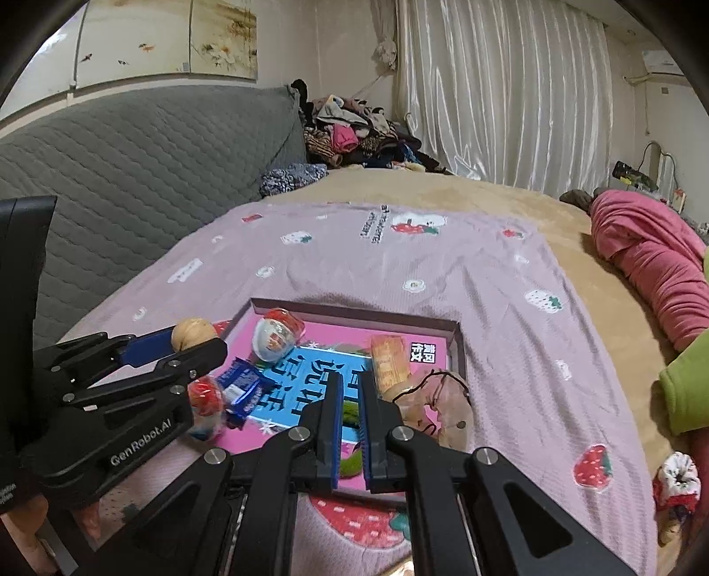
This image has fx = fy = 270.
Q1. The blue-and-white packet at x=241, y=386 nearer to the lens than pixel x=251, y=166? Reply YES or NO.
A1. YES

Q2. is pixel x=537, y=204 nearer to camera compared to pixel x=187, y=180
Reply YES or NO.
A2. NO

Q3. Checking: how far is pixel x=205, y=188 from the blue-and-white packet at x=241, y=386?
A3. about 86 centimetres

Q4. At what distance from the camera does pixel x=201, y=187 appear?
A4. about 79 centimetres

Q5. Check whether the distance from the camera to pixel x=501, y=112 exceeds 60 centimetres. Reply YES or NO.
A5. YES

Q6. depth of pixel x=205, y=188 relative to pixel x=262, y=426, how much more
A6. about 55 centimetres

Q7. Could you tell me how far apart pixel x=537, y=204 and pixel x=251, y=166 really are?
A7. about 128 centimetres

